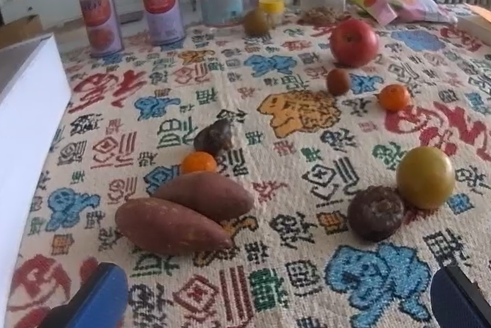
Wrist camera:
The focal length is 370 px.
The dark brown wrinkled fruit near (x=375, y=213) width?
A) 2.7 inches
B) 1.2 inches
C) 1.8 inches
C) 1.8 inches
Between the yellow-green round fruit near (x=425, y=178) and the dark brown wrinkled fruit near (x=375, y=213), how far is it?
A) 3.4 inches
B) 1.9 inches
B) 1.9 inches
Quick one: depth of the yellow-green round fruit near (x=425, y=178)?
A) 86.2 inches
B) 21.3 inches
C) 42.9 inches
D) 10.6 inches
D) 10.6 inches
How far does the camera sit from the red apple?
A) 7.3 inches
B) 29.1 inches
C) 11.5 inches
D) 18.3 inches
D) 18.3 inches
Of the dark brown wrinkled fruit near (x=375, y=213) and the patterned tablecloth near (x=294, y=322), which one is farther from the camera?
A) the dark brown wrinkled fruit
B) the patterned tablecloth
A) the dark brown wrinkled fruit
